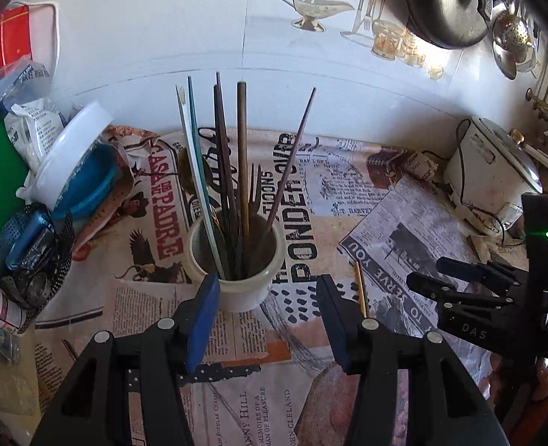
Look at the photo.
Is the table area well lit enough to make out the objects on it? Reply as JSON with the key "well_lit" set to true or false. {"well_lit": true}
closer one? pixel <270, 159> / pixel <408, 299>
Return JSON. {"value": "pixel <408, 299>"}
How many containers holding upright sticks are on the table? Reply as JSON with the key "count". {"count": 1}
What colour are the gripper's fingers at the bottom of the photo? Black
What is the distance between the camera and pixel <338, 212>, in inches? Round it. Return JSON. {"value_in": 14}
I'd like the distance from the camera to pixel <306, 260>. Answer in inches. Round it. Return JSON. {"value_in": 12}
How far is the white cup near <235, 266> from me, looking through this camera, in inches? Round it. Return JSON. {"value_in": 9}
